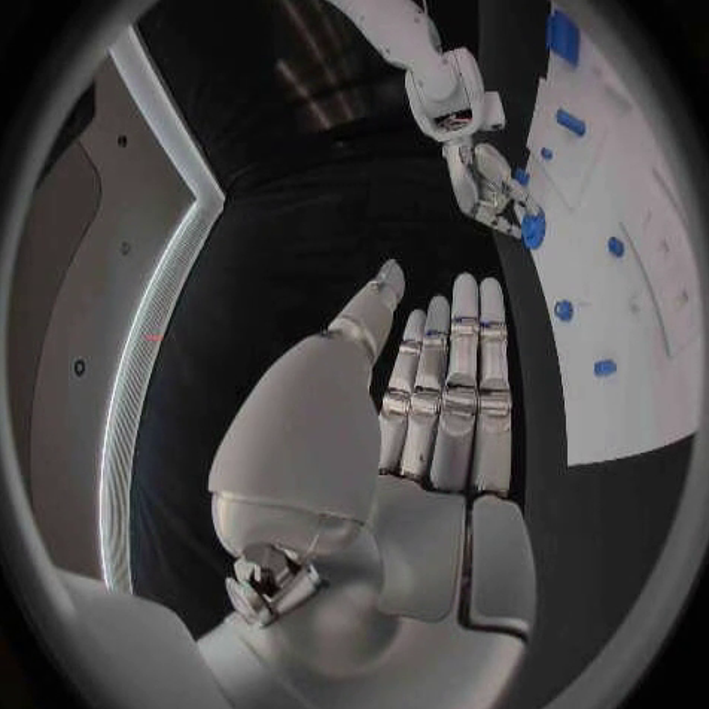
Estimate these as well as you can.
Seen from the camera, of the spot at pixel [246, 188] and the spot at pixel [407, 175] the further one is the spot at pixel [246, 188].
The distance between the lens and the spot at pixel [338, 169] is 101.9 centimetres.
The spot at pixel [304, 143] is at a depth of 105.6 centimetres.
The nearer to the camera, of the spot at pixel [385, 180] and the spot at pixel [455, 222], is the spot at pixel [455, 222].
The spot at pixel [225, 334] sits 73.8 centimetres from the camera.
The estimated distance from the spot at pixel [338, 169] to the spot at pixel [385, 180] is 33.0 centimetres.
